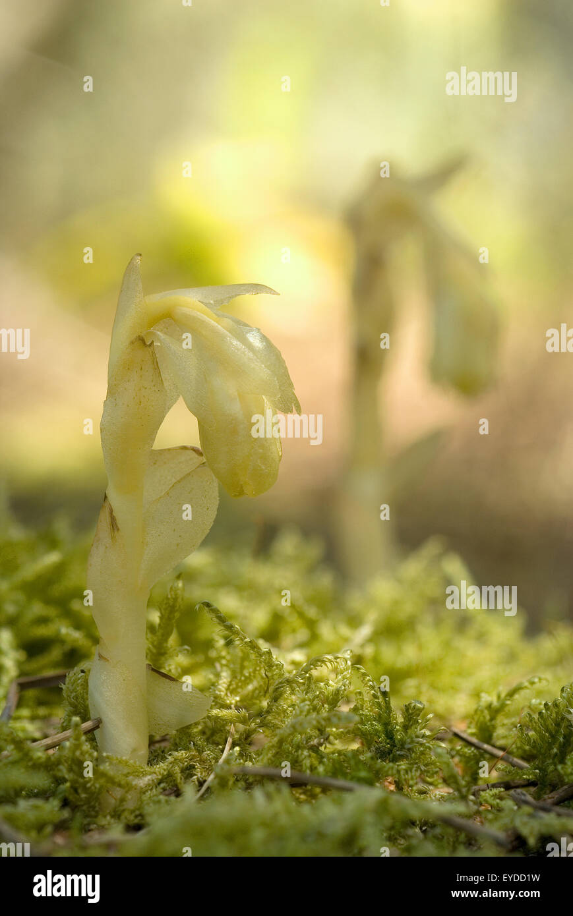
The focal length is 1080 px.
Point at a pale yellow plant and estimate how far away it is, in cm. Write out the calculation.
Location: (168, 482)
Edge pixels: (117, 753), (208, 288)
Apparent size = sqrt((208 - 117)^2 + (753 - 288)^2) = 474 px
Real size ≈ 5.2 cm
Depth = focal length * real size / apparent size = 1080 * 5.2 / 474 = 11.8 cm
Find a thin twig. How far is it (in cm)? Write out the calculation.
Location: (359, 786)
Edge pixels: (233, 767), (511, 841)
Apparent size = sqrt((511 - 233)^2 + (841 - 767)^2) = 288 px
Real size ≈ 2.8 cm
Depth = focal length * real size / apparent size = 1080 * 2.8 / 288 = 10.5 cm
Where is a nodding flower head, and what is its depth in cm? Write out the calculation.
Location: (218, 376)
Edge pixels: (136, 256), (273, 483)
Apparent size = sqrt((273 - 136)^2 + (483 - 256)^2) = 265 px
Real size ≈ 2.8 cm
Depth = focal length * real size / apparent size = 1080 * 2.8 / 265 = 11.4 cm
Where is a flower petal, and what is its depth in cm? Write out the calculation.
Location: (216, 293)
Edge pixels: (147, 298), (275, 289)
Apparent size = sqrt((275 - 147)^2 + (298 - 289)^2) = 128 px
Real size ≈ 1.4 cm
Depth = focal length * real size / apparent size = 1080 * 1.4 / 128 = 11.8 cm
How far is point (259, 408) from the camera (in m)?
0.11
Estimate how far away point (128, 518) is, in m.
0.12
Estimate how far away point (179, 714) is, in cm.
12.3
